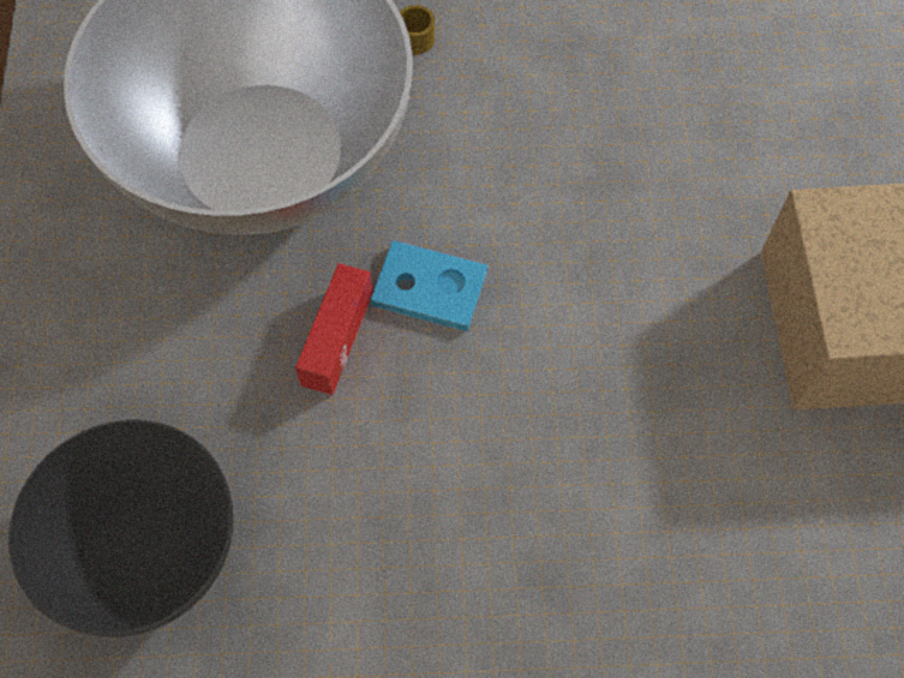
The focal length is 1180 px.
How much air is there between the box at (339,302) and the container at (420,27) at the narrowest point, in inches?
8 inches.
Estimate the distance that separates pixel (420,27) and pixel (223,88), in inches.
6 inches.
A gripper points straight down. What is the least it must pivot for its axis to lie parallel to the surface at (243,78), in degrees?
43 degrees.
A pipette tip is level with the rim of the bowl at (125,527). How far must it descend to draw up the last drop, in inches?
2 inches.
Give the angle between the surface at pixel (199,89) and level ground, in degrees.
47 degrees.
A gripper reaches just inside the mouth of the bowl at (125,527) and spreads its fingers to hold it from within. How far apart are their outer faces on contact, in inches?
5 inches.
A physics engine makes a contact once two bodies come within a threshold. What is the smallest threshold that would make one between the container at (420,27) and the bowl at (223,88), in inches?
2 inches.
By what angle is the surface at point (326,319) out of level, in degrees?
0 degrees.
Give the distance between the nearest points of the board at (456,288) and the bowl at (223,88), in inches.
2 inches.
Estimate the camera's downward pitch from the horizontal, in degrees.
65 degrees.
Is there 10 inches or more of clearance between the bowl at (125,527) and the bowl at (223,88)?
Nope.
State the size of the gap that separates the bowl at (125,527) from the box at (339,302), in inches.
3 inches.
